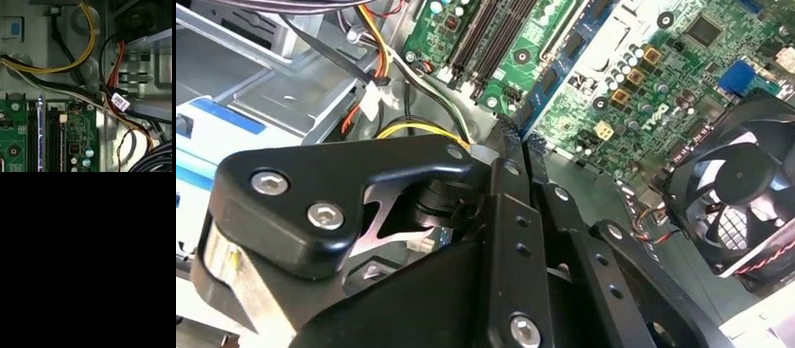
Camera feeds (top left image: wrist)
Operator: Need depth of pixel (96, 56) from the camera.
Options: 333 mm | 190 mm
Robot: 333 mm
Operator: Could you tell me how far apart pixel (153, 37) and pixel (76, 64) really are?
Options: 37 mm | 160 mm | 334 mm | 77 mm
Robot: 77 mm
Operator: What's the depth to pixel (163, 97)?
Options: 1551 mm | 731 mm | 344 mm | 162 mm
Robot: 344 mm
Operator: Using depth, how far is pixel (163, 97) from pixel (5, 170)?
Options: 106 mm | 172 mm | 278 mm
Robot: 172 mm
Operator: Tell me the distance between the camera and pixel (61, 103).
Options: 450 mm | 636 mm | 224 mm | 318 mm
Robot: 318 mm
Operator: Distance of pixel (134, 160) from the lens?
Options: 189 mm | 344 mm | 626 mm | 1139 mm
Robot: 344 mm
